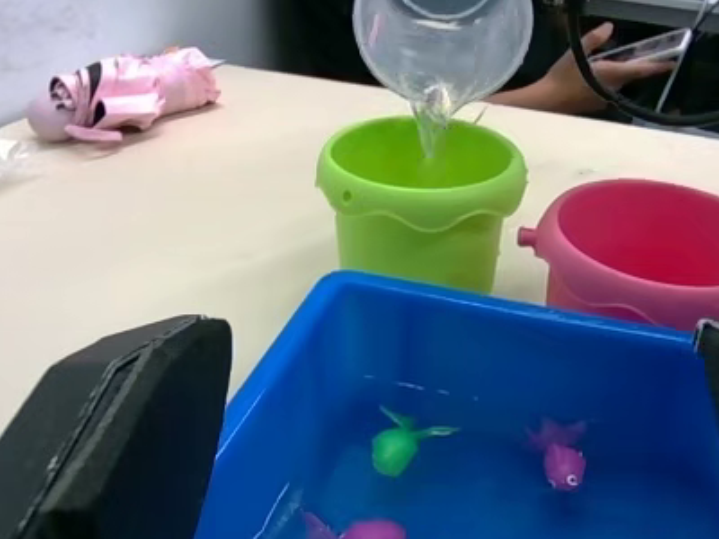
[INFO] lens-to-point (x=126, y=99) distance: 24.9 inches
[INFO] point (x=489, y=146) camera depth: 14.9 inches
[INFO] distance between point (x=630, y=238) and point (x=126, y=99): 17.9 inches
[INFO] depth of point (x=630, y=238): 13.9 inches
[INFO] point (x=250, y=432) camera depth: 9.0 inches
